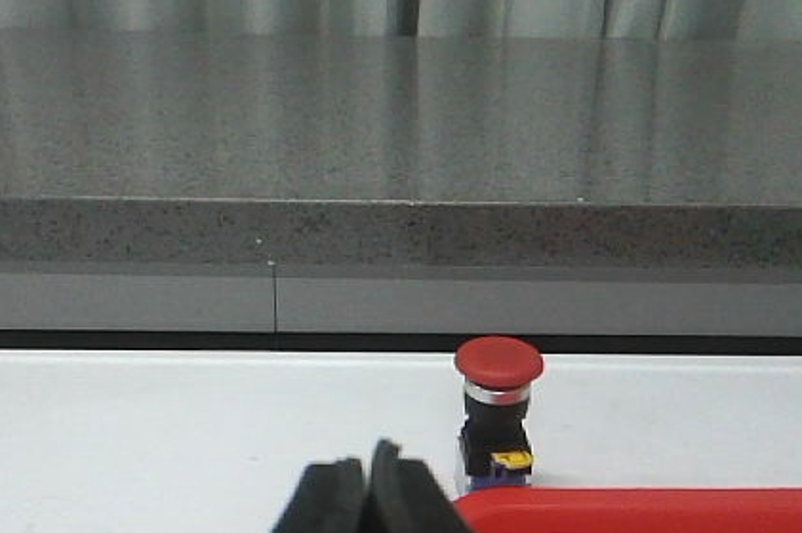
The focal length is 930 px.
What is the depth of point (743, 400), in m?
0.523
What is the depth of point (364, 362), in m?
0.556
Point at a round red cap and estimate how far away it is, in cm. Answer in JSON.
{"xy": [500, 362], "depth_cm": 39.7}
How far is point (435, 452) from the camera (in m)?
0.472
